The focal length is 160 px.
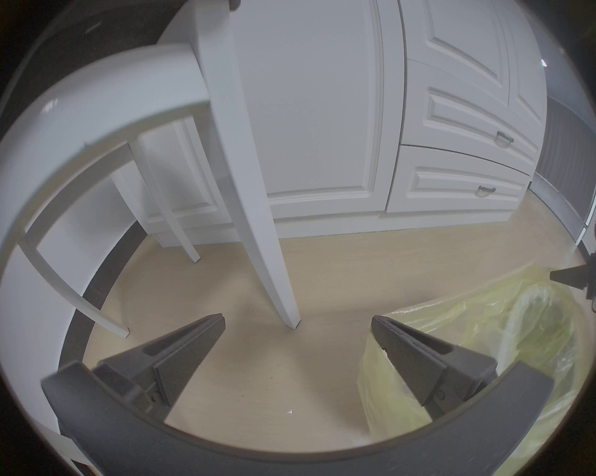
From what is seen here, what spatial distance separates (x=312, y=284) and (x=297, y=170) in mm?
262

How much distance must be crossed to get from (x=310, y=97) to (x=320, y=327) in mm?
439

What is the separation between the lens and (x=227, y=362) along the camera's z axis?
0.25 metres

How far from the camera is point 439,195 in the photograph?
14.11 inches

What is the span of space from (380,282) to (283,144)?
374 mm

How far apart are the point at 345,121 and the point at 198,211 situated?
0.42 meters

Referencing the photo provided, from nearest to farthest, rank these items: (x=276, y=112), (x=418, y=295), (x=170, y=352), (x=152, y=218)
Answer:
(x=170, y=352)
(x=276, y=112)
(x=418, y=295)
(x=152, y=218)

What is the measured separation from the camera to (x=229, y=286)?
0.39m

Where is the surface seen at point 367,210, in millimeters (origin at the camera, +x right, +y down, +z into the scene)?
(184, -74, 404)

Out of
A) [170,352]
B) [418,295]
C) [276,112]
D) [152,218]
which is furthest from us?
[152,218]

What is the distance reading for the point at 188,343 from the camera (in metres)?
0.06

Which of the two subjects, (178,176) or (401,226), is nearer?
(178,176)

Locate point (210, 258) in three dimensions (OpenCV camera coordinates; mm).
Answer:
(-271, 64, 463)

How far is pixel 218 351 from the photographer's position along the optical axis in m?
0.27

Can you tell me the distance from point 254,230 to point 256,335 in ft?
0.89

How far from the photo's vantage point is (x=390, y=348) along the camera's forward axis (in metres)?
0.07

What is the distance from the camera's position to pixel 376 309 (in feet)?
1.00

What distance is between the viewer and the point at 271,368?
24.4cm

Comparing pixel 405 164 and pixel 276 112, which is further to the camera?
pixel 405 164

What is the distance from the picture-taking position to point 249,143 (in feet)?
0.30

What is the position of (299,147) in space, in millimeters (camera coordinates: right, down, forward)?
(4, -186, 300)

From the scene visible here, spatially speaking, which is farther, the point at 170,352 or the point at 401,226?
the point at 401,226

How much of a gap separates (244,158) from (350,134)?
28.1cm
